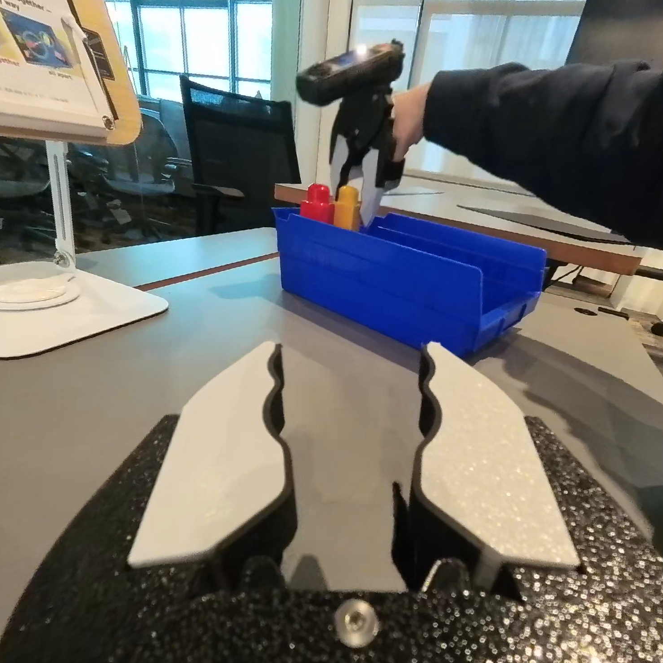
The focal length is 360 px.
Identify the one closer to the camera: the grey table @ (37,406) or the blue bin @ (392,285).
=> The grey table
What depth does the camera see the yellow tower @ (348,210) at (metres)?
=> About 0.479 m
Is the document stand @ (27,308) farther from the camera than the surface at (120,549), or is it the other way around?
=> The document stand @ (27,308)
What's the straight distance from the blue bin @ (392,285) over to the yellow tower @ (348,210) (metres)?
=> About 0.147 m
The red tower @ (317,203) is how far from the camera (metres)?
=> About 0.458 m
